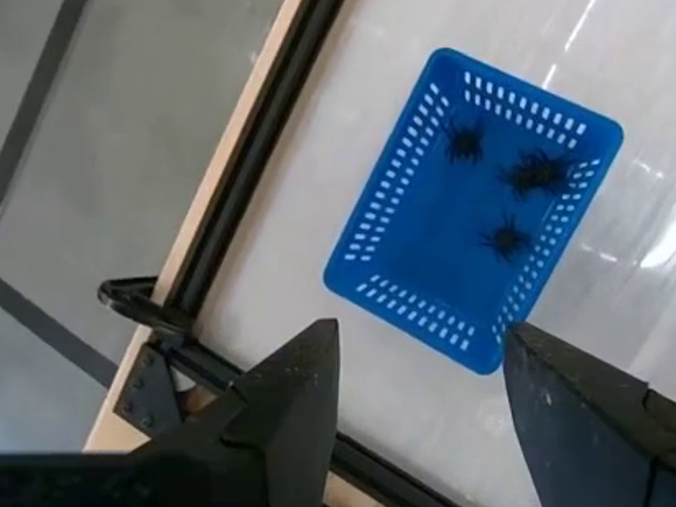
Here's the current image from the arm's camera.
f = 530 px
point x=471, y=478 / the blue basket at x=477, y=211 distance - 177 millimeters
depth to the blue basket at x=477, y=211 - 338 millimeters
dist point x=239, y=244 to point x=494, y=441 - 226 millimeters
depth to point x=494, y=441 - 344 millimeters
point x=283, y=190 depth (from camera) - 387 millimeters
